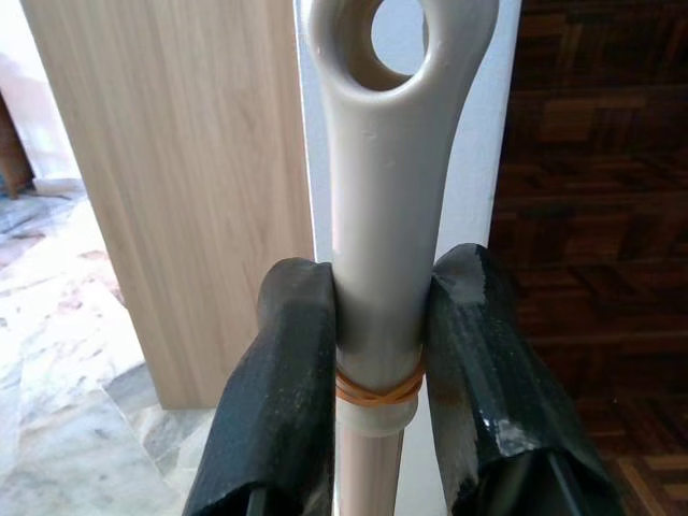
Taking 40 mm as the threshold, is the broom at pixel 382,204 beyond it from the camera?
Yes
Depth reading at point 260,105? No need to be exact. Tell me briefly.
I'd estimate 707 mm.
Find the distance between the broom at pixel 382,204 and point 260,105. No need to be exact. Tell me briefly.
About 692 mm, straight-line.
